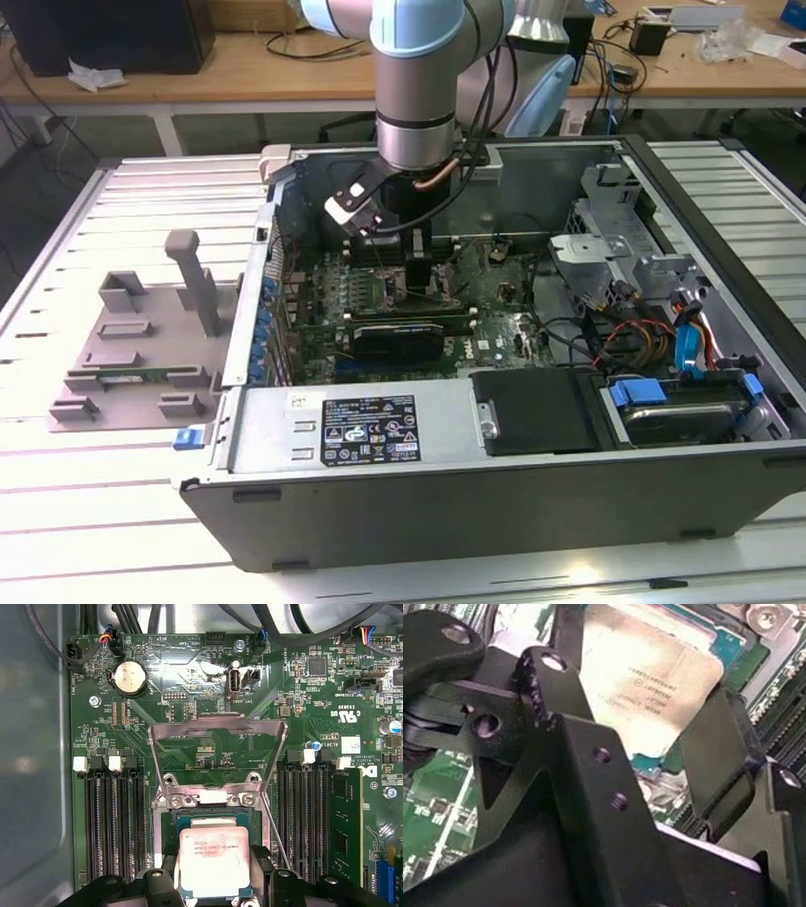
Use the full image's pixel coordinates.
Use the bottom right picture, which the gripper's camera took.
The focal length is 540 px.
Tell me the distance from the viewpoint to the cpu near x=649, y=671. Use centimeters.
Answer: 15.4 centimetres
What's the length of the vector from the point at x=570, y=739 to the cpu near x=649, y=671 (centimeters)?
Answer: 7.1 centimetres
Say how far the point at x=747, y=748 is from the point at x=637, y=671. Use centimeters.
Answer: 4.2 centimetres
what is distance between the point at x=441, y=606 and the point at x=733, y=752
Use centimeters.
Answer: 9.0 centimetres
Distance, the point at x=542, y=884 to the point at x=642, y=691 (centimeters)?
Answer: 9.3 centimetres
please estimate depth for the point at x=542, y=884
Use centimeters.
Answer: 7.3 centimetres
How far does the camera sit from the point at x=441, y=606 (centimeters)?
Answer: 15.0 centimetres
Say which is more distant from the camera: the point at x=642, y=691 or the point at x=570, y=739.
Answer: the point at x=642, y=691
